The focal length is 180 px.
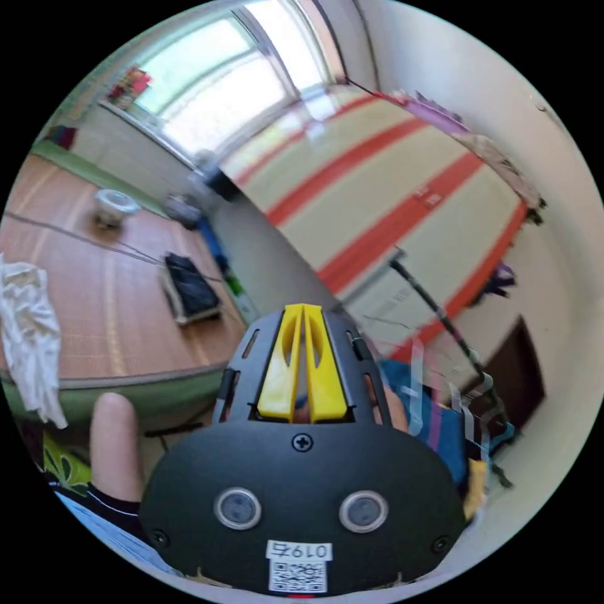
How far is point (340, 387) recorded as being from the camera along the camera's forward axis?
2.61 inches

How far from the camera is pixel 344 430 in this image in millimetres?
46

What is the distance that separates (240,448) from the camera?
0.133ft

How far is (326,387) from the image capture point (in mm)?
67

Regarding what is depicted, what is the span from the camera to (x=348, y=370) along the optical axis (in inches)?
2.84

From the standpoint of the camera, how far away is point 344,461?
3.8 cm

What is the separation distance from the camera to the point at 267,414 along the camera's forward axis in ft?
0.19

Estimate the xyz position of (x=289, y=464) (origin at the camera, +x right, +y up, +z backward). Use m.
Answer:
(-0.004, -0.045, -0.038)

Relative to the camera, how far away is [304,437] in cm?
4.6

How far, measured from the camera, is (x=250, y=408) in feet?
0.19

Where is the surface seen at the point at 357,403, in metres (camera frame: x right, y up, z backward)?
(0.020, -0.037, -0.060)

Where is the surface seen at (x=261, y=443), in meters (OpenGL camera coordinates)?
(-0.013, -0.041, -0.043)
